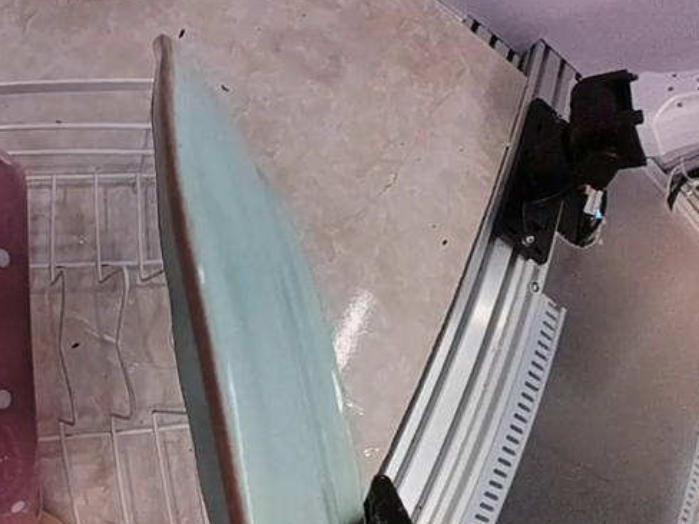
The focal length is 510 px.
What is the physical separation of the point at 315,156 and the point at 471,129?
18.2 cm

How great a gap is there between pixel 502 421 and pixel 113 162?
15.26 inches

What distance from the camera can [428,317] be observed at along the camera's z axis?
42.0cm

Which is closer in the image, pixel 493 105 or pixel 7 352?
pixel 7 352

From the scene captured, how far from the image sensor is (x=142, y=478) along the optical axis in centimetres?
29.8

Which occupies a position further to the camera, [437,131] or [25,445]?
[437,131]

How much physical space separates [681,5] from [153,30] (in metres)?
0.592

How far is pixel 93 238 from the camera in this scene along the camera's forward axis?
0.321 meters

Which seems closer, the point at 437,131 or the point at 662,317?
the point at 437,131

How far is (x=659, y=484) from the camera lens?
50.9cm

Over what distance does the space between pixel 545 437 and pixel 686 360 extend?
310mm

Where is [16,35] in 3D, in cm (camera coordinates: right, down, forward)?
(-27.0, -18.4, 32.0)

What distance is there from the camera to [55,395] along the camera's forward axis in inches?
11.25

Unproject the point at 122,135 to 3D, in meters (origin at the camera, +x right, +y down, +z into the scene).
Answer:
(-0.169, -0.094, 0.344)

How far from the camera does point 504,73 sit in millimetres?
545

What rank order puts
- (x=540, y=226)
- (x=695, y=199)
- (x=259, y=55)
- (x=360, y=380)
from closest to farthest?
1. (x=360, y=380)
2. (x=259, y=55)
3. (x=540, y=226)
4. (x=695, y=199)

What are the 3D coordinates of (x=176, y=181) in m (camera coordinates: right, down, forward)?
(-0.025, -0.012, 0.070)

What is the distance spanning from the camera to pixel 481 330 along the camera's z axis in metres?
0.440

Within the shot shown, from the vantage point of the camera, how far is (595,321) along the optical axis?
509mm

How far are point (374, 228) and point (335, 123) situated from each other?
0.097 m

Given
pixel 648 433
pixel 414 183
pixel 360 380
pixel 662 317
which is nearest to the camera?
pixel 360 380

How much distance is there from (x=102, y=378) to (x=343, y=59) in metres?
0.343

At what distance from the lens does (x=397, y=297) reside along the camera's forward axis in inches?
16.20
